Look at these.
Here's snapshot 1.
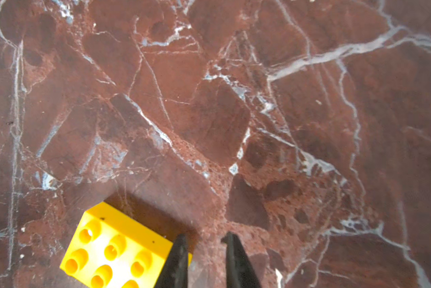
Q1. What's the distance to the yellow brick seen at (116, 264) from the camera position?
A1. roughly 0.121 metres

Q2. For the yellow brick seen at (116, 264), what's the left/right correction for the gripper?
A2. left by 0.048 metres

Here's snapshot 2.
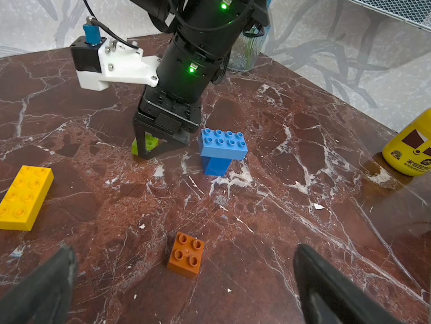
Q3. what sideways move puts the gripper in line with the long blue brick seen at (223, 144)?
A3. right by 0.053 metres

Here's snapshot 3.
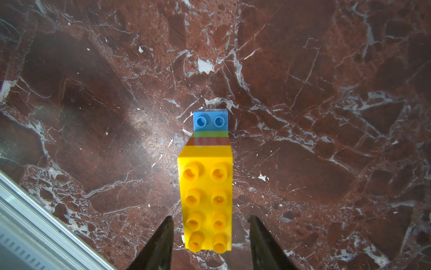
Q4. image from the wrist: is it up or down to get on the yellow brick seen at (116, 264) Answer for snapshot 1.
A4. down

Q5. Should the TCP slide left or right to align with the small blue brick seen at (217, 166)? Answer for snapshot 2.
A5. right

